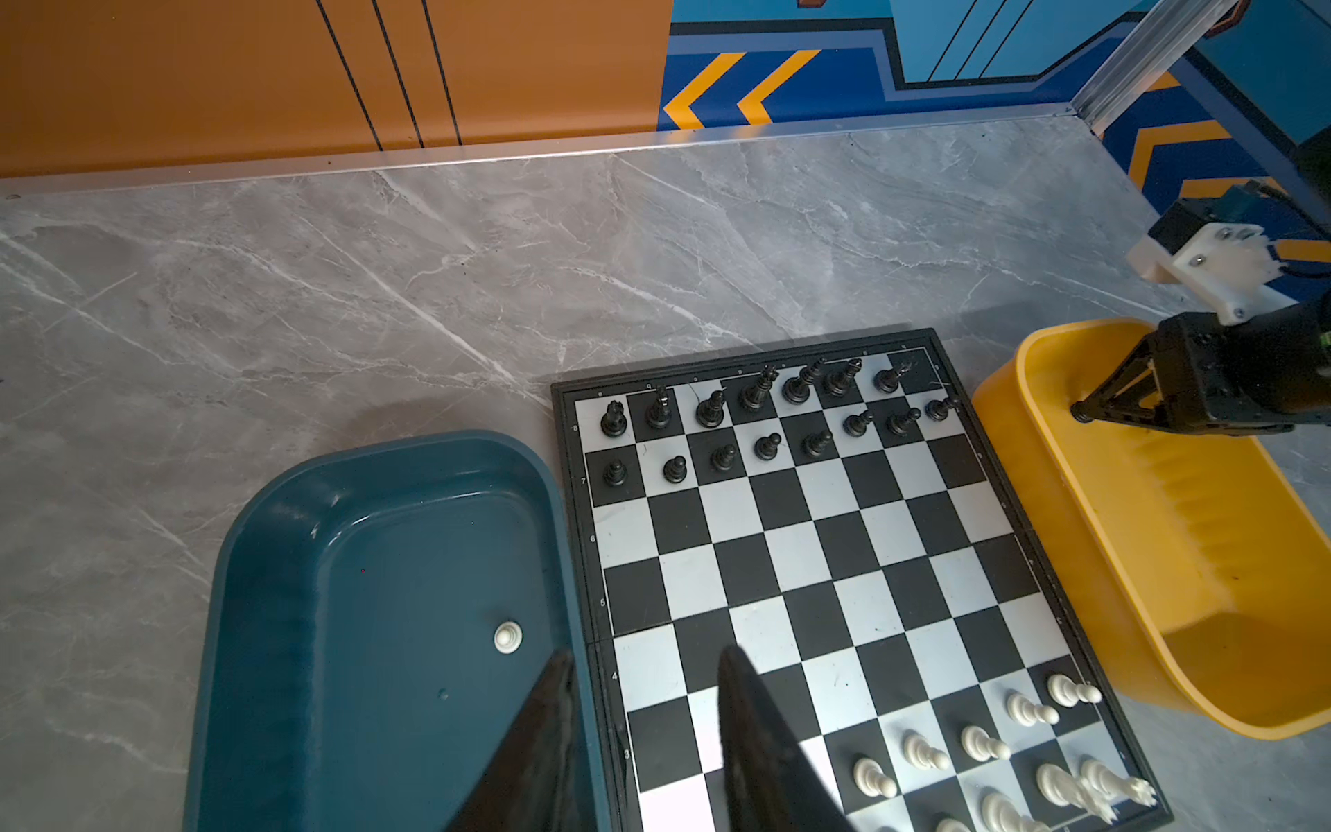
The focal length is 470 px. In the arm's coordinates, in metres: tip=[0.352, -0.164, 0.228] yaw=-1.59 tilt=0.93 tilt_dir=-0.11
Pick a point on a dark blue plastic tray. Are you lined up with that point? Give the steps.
Dark blue plastic tray: pixel (404, 544)
Spot straight below the gripper: (603, 663)
Gap right in the picture ≈ -0.126 m
Gap up in the picture ≈ 0.063 m
Picture right, in the arm's axes = (cos(yaw), sin(yaw)) = (cos(-1.59), sin(-1.59)) = (-0.019, -1.000)
Picture up, in the arm's axes = (-sin(yaw), cos(yaw)) = (1.000, -0.019)
Move = gap right * picture right + gap up * picture up = -0.126 * (-0.019, -1.000) + 0.063 * (1.000, -0.019) = (0.065, 0.125) m
New position = tip + move = (0.352, -0.164) + (0.065, 0.125) = (0.417, -0.039) m
Length of the move = sqrt(0.065^2 + 0.125^2) = 0.141 m
Lined up (within 0.02 m)? 0.141 >= 0.02, so no
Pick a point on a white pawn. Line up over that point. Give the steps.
White pawn: pixel (1069, 691)
Spot straight below the gripper: (603, 663)
Gap right in the picture ≈ 0.279 m
Gap up in the picture ≈ -0.017 m
Picture right, in the arm's axes = (cos(yaw), sin(yaw)) = (cos(-1.59), sin(-1.59)) = (-0.019, -1.000)
Picture up, in the arm's axes = (-sin(yaw), cos(yaw)) = (1.000, -0.019)
Move = gap right * picture right + gap up * picture up = 0.279 * (-0.019, -1.000) + (-0.017) * (1.000, -0.019) = (-0.022, -0.279) m
New position = tip + move = (0.352, -0.164) + (-0.022, -0.279) = (0.330, -0.443) m
Length of the move = sqrt((-0.022)^2 + (-0.279)^2) = 0.280 m
Lined up before the move (within 0.02 m)? 0.280 >= 0.02, so no
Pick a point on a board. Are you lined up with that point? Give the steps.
Board: pixel (862, 561)
Spot straight below the gripper: (603, 663)
Gap right in the picture ≈ 0.167 m
Gap up in the picture ≈ 0.053 m
Picture right, in the arm's axes = (cos(yaw), sin(yaw)) = (cos(-1.59), sin(-1.59)) = (-0.019, -1.000)
Picture up, in the arm's axes = (-sin(yaw), cos(yaw)) = (1.000, -0.019)
Move = gap right * picture right + gap up * picture up = 0.167 * (-0.019, -1.000) + 0.053 * (1.000, -0.019) = (0.050, -0.168) m
New position = tip + move = (0.352, -0.164) + (0.050, -0.168) = (0.402, -0.332) m
Length of the move = sqrt(0.050^2 + (-0.168)^2) = 0.175 m
Lined up (within 0.02 m)? 0.175 >= 0.02, so no
